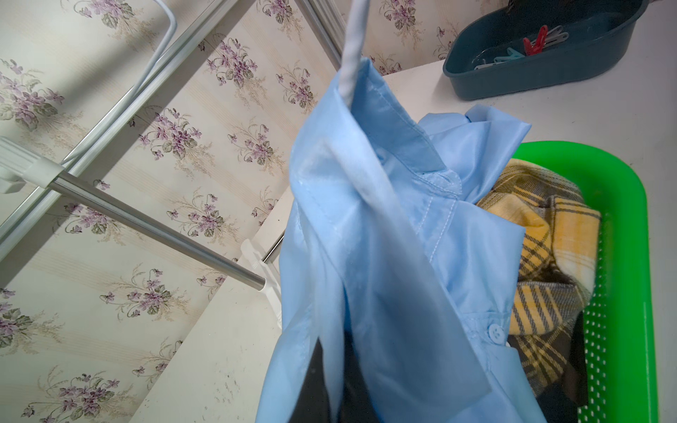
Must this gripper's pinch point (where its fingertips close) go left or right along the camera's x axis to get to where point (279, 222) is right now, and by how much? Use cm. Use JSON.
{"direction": "left", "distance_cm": 14.7}

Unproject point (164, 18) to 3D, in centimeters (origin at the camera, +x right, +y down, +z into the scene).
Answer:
(-37.0, -38.8, 51.7)

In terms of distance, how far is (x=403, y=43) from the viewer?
699mm

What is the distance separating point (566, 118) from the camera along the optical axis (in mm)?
336

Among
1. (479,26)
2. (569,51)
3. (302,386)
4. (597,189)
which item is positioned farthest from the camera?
(479,26)

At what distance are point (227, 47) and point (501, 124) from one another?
2.146 ft

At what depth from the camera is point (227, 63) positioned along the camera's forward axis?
0.604 m

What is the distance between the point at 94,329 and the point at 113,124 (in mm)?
413

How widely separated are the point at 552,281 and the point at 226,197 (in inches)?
26.04

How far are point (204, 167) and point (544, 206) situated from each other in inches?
26.05

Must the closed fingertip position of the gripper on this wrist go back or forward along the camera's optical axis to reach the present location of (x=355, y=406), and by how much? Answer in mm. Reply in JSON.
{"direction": "back", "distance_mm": 36}

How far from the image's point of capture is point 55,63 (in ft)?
1.424

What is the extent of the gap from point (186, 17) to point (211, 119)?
208mm

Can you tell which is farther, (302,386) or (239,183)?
(239,183)

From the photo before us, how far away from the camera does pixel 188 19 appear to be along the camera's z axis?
0.541m

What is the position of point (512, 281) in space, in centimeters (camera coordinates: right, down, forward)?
(12.0, 4.6, 16.0)

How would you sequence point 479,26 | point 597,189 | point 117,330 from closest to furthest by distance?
point 597,189 < point 479,26 < point 117,330

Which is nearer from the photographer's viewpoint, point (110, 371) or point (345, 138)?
point (345, 138)

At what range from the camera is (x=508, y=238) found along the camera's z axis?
0.168 m

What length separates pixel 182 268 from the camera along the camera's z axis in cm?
60.3

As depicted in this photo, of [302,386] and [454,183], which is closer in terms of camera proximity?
[302,386]

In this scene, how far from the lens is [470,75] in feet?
1.350

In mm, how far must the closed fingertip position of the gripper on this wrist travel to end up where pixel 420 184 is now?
131

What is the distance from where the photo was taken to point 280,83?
0.694m

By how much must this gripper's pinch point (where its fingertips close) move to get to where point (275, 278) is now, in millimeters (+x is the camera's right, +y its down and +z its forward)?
(-116, 79, 371)

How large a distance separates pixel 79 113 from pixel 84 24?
155mm

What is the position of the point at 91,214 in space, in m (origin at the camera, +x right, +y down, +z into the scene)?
(-0.500, 0.013, 0.489)
